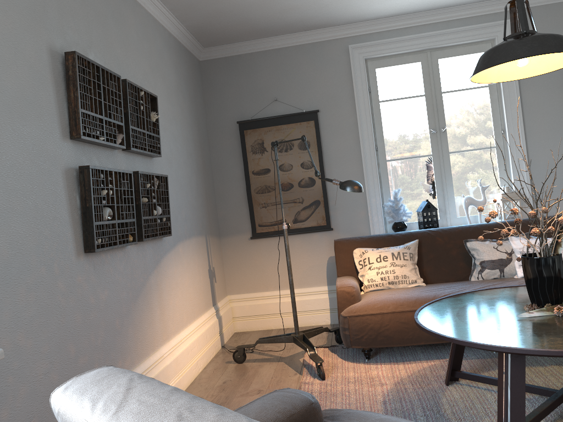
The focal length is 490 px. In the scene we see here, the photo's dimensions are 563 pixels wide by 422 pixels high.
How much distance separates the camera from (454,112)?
14.7 ft

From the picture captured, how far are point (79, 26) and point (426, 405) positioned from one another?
2.65 meters

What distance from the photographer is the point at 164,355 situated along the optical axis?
3.05m

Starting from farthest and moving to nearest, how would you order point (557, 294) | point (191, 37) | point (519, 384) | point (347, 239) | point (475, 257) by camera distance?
1. point (191, 37)
2. point (347, 239)
3. point (475, 257)
4. point (557, 294)
5. point (519, 384)

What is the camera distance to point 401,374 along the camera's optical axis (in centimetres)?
305

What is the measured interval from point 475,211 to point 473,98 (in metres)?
1.03

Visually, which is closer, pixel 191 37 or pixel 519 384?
pixel 519 384

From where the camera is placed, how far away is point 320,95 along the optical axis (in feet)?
15.1

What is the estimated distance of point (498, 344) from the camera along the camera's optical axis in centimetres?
195

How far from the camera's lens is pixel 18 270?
1844 mm

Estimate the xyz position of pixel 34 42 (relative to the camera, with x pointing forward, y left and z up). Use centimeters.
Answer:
(211, 107, 72)

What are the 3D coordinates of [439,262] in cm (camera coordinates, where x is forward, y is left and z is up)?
(383, -124, -43)

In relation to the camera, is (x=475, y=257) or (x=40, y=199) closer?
(x=40, y=199)

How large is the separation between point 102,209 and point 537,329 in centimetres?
206

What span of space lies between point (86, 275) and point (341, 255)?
2183 millimetres

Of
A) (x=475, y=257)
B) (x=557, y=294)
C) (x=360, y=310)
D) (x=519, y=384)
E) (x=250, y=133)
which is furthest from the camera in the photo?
(x=250, y=133)

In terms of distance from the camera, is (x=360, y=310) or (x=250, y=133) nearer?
(x=360, y=310)

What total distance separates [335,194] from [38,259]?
9.93 ft

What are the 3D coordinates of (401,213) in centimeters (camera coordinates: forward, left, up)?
(437, -107, -5)

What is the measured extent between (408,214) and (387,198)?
0.26 metres

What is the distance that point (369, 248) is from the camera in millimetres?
3939

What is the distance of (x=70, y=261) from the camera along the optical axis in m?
2.19

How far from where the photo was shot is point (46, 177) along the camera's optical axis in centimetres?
209
